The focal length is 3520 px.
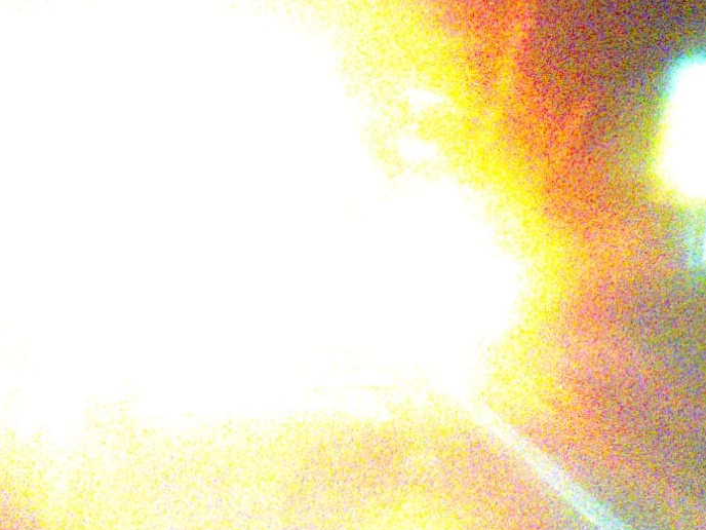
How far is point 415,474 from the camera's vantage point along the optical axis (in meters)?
16.7

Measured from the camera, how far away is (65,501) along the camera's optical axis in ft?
50.8

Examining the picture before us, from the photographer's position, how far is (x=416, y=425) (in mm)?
16774

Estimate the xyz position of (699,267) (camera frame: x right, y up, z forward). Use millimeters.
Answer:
(3942, -27, 40123)

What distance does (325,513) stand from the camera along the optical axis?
52.7 ft

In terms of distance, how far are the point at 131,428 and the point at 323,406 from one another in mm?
901

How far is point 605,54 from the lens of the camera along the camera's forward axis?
40.2 meters

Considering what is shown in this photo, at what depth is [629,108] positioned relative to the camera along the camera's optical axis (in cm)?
4016

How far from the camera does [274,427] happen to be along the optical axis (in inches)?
647

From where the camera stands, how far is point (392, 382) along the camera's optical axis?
16424 mm

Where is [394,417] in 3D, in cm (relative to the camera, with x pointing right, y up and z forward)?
(20, -72, 1668)

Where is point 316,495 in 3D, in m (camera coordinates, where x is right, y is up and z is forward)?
(-0.17, -1.08, 16.53)

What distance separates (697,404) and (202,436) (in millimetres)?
24114

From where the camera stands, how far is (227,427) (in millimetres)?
16403
